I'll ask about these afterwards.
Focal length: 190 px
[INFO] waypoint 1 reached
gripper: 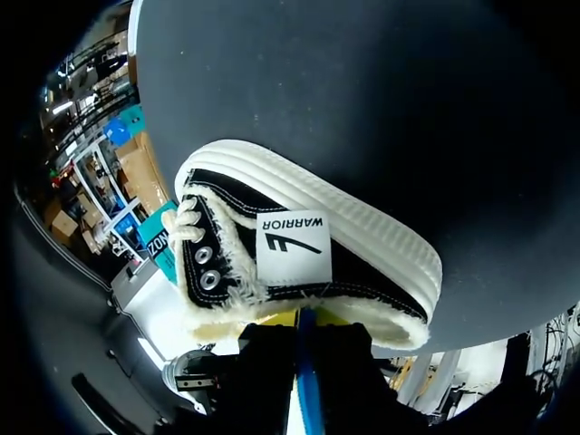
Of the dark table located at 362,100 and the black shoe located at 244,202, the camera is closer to the dark table.
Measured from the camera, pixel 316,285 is 87 millimetres away.
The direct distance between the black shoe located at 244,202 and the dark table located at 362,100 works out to 86 millimetres.
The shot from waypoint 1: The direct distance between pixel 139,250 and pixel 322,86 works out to 3999 millimetres.
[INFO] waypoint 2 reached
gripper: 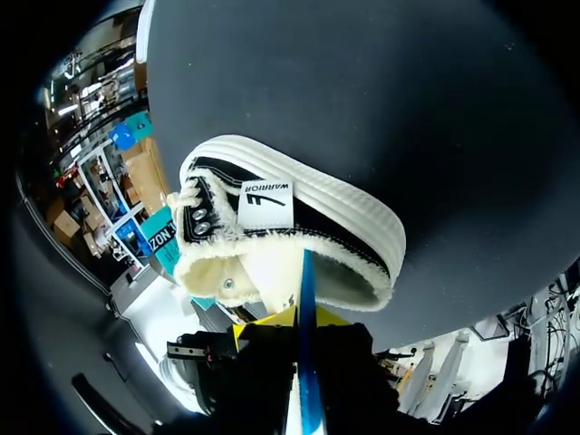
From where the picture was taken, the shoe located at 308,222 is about 111 millimetres away.
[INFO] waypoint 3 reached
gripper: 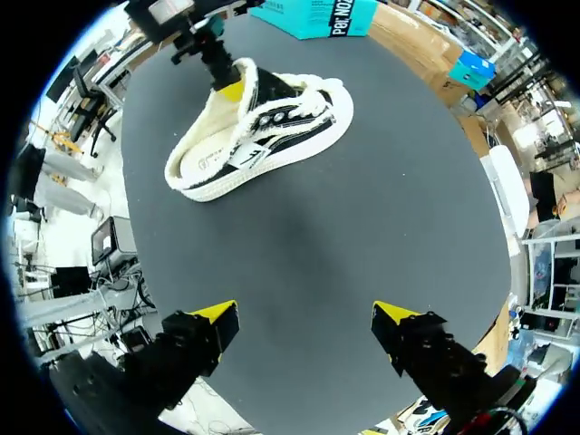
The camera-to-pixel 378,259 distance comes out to 235 millimetres.
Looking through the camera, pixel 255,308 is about 218 millimetres away.
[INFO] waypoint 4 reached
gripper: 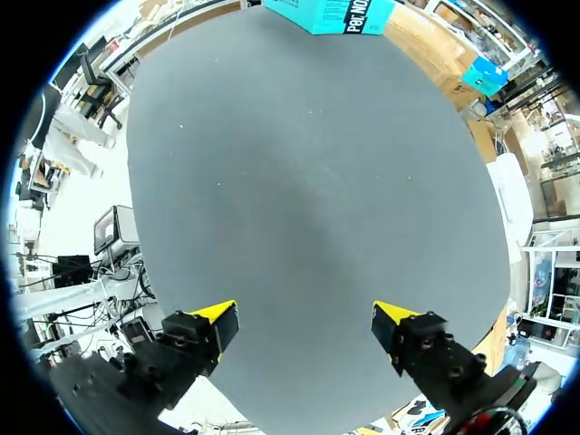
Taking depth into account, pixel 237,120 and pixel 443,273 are 400 millimetres apart.
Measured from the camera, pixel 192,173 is 225 millimetres away.
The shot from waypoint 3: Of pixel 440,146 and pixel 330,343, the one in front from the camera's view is pixel 330,343.
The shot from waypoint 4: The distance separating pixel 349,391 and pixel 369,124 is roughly 430 millimetres.
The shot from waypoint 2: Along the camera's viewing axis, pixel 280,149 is 148 millimetres out.
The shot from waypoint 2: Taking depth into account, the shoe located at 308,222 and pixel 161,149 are 470 millimetres apart.
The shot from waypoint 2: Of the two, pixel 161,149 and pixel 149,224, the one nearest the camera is pixel 161,149.
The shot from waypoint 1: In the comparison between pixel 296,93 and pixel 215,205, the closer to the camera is pixel 296,93.
